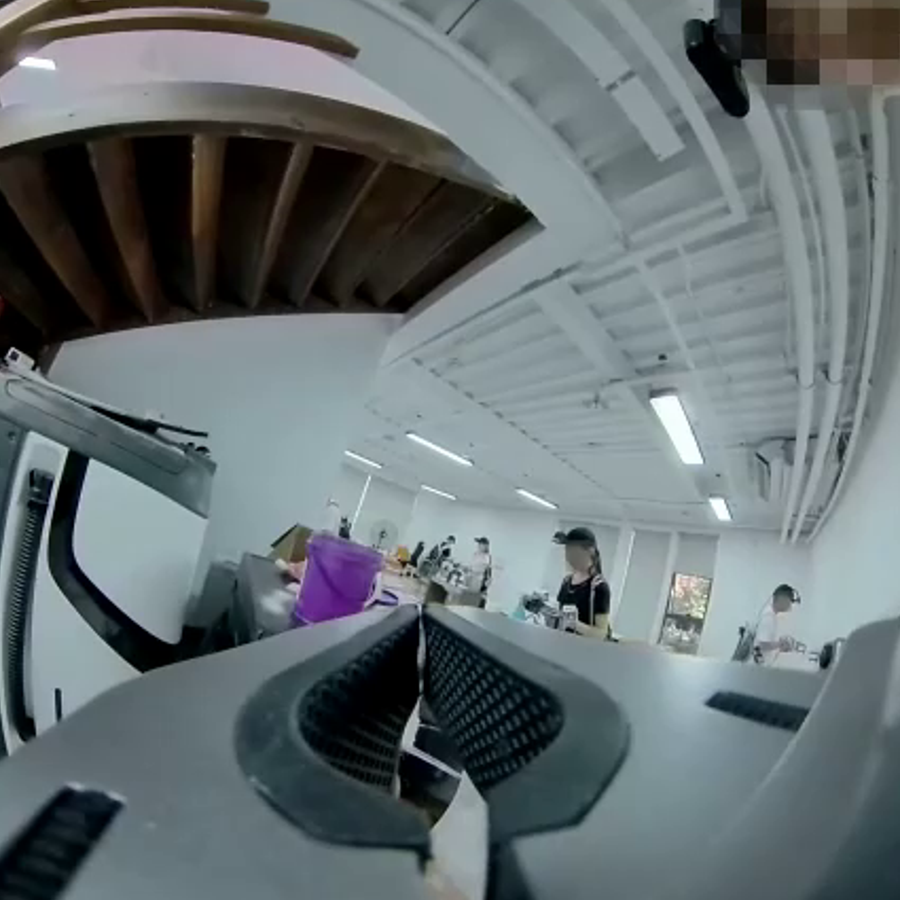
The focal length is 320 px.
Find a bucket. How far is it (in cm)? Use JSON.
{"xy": [342, 568], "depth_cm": 57.7}
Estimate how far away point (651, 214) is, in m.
0.90
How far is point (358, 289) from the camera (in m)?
1.96
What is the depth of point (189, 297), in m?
1.36
